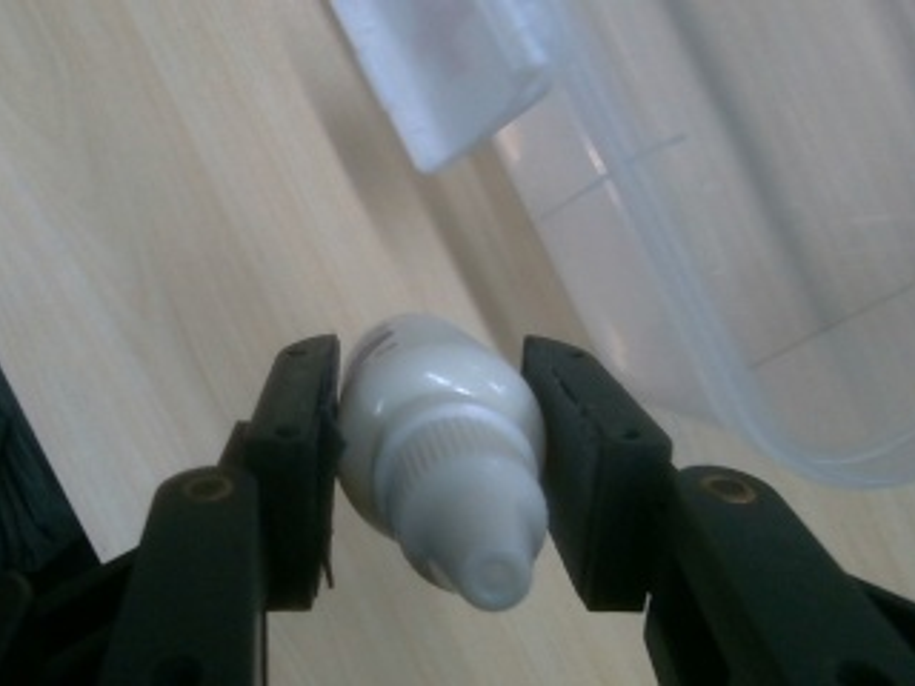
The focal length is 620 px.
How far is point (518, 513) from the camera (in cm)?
6.8
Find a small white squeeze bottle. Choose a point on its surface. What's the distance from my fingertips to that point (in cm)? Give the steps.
Where the fingertips would meet: pixel (419, 378), depth ≈ 11.2 cm
Small white squeeze bottle: pixel (438, 435), depth ≈ 7.7 cm
Ahead = object depth − fingertip depth = 7.7 − 11.2 = -3.5 cm
Right of the fingertips ≈ 0.0 cm
Down from the fingertips ≈ 0.5 cm
Straight-line distance = √(ahead² + right² + down²) = √((-3.5)² + 0.0² + 0.5²) = 3.5 cm
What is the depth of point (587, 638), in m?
0.26
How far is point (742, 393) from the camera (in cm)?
15.2
